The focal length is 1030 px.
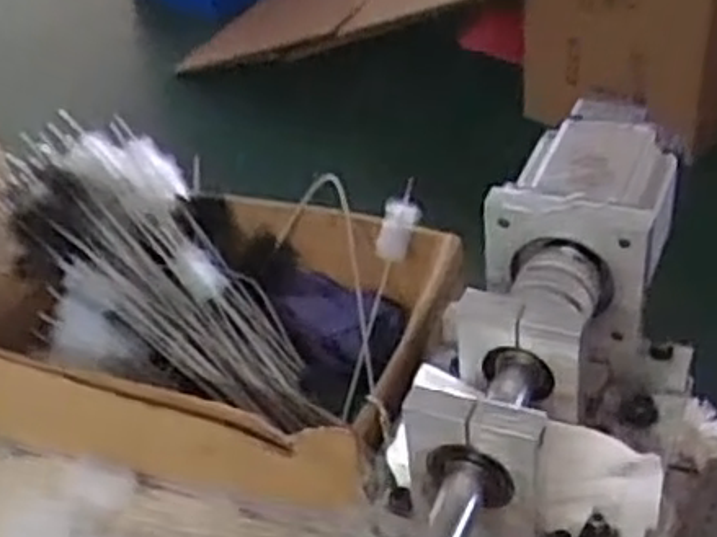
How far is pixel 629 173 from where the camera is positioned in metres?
0.552

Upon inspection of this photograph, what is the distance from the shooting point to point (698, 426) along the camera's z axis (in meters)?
0.611

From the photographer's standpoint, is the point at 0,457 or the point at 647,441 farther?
the point at 0,457

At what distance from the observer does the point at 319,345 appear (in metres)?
0.670

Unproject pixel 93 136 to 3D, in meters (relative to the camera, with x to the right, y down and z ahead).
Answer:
(-0.175, -0.086, 0.702)

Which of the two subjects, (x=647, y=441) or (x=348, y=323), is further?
(x=348, y=323)

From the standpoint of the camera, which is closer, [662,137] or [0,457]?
[662,137]

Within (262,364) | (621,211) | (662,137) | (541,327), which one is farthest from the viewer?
(262,364)

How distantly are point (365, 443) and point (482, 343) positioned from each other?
3.74 inches

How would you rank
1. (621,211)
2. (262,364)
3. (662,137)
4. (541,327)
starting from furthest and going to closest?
(262,364) > (662,137) > (621,211) > (541,327)

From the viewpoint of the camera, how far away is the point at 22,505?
0.622m

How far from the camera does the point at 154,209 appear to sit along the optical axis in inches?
27.64

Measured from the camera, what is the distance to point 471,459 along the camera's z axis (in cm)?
43.9

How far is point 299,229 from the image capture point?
0.708 m

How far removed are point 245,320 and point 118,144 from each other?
0.503ft

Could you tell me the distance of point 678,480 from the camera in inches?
23.51

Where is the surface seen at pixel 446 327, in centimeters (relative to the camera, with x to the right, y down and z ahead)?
(5.2, 3.5, 60.1)

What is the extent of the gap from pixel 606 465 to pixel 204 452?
0.231 m

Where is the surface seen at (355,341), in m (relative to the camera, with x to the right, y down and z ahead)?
(-0.002, 0.048, 0.669)

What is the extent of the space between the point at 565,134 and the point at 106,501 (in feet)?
1.143

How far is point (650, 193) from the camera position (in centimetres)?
54.1

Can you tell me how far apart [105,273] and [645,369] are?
1.105ft
